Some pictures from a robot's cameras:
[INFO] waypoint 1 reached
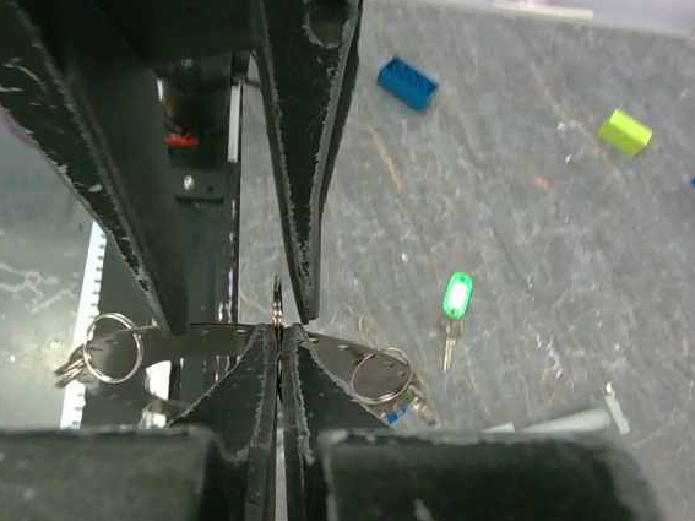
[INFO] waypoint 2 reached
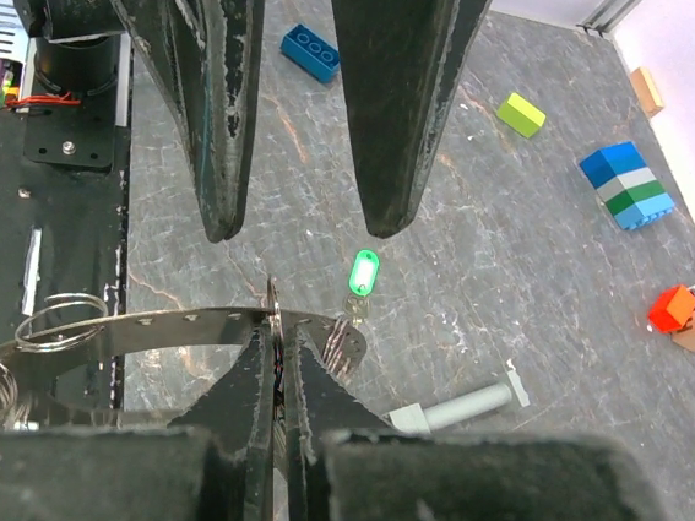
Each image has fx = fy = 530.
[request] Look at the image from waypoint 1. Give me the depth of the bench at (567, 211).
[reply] About 60.7 centimetres.
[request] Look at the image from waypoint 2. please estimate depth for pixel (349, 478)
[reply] About 3.3 centimetres.
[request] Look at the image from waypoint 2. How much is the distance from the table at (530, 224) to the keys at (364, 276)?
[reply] About 23.1 centimetres.
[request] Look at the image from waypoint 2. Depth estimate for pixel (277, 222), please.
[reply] About 48.2 centimetres.
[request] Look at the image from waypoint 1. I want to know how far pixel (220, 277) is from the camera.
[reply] About 46.5 centimetres.
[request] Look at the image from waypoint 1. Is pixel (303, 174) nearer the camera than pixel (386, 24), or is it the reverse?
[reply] Pixel (303, 174).
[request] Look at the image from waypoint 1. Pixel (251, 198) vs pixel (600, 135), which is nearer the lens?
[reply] Pixel (251, 198).
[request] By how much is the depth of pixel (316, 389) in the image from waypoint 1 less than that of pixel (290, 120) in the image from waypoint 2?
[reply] 44.5 centimetres.
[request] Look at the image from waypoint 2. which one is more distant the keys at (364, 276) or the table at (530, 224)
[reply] The table.
